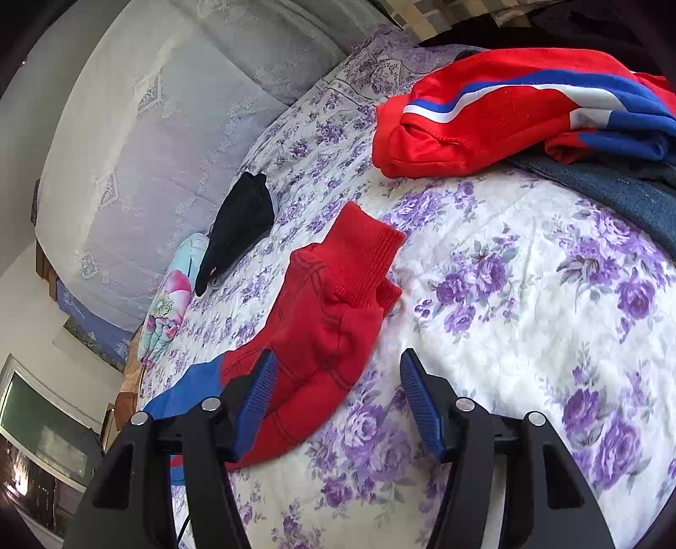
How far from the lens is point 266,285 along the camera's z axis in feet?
1.16

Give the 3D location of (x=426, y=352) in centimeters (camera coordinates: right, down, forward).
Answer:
(4.2, 3.1, 11.9)

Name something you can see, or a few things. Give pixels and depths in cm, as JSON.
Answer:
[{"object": "bedspread", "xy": [528, 296], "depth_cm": 9.2}]

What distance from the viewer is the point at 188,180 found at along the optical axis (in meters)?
0.79

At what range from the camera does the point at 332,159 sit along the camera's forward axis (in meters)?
0.50

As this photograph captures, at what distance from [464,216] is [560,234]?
68 millimetres

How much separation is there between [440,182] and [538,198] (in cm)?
9.5

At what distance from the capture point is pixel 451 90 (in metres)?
0.19

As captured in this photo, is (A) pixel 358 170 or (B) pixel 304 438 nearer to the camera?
(B) pixel 304 438

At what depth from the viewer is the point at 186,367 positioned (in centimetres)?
46.7

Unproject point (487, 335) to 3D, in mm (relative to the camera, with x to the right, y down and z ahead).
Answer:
(65, 21, 100)

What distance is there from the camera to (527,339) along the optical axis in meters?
0.08

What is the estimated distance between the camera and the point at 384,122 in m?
0.23

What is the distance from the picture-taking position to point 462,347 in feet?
0.35

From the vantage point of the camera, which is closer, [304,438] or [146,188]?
[304,438]

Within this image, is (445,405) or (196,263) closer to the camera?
(445,405)

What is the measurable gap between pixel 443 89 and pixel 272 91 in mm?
640

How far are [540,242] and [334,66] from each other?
82.4cm
